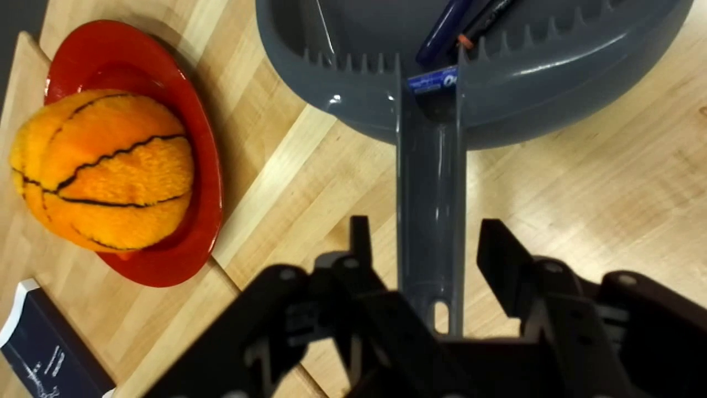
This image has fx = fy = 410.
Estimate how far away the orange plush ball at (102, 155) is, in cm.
32.6
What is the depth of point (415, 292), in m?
0.18
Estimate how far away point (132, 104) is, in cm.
32.0
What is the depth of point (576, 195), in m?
0.23
